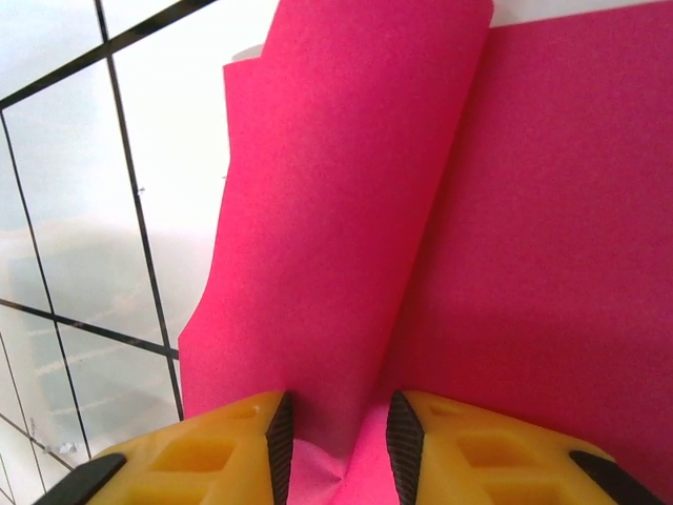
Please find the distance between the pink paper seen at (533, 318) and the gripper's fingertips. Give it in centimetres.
4.6 cm.
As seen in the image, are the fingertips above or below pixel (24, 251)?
Below.
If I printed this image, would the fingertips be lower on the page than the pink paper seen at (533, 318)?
Yes.
